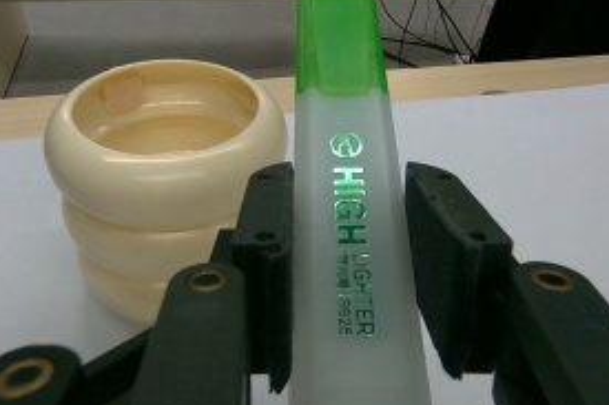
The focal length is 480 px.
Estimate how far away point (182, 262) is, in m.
0.20
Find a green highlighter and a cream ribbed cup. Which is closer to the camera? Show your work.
Green highlighter: pixel (359, 395), depth ~ 7.7 cm
Cream ribbed cup: pixel (164, 131), depth ~ 25.6 cm
Depths: 7.7 < 25.6
Answer: green highlighter
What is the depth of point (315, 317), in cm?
8.4
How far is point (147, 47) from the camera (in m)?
1.94
